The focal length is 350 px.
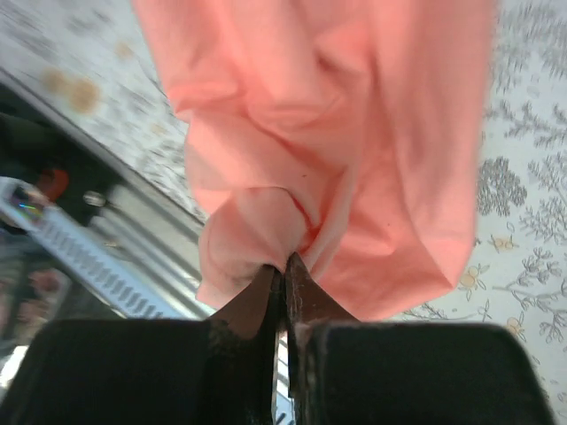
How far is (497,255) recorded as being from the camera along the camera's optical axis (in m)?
0.311

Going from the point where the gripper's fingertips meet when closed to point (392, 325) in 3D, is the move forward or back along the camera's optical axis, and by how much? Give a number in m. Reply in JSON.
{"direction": "back", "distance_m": 0.115}

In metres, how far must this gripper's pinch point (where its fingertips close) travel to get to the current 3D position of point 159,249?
0.254

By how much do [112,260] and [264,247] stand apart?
30.8cm

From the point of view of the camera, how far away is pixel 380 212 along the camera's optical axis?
0.695ft

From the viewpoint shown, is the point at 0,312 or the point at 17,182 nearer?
the point at 17,182

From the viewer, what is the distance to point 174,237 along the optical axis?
36.1cm

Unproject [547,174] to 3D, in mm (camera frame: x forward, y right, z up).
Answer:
(302, 231, 37)

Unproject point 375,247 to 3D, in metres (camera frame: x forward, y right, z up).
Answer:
(0.209, 0.053, -0.019)

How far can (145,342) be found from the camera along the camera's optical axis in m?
0.033

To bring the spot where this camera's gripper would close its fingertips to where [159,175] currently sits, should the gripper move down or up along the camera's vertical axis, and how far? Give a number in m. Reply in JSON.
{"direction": "up", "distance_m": 0.061}

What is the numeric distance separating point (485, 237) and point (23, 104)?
504 mm

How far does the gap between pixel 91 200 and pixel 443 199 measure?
34.3cm

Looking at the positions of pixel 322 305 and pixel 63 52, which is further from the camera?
pixel 63 52

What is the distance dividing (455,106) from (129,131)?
31.4cm

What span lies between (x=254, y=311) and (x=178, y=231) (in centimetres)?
29.3

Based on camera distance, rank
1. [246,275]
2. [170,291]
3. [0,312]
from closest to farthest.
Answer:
[246,275]
[170,291]
[0,312]

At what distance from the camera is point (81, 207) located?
14.59 inches

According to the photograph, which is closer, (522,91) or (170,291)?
(522,91)

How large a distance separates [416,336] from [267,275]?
3.35 inches

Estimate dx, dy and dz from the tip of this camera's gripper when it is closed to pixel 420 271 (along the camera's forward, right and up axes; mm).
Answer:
(58, 81, -14)

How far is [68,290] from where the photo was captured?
109.9cm

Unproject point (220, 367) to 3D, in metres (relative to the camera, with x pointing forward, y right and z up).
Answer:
(0.034, -0.007, -0.015)

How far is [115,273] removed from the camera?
372 millimetres

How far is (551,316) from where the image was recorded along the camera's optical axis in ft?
0.999

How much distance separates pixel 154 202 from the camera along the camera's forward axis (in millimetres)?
364

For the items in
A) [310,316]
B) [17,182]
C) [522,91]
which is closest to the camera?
[310,316]
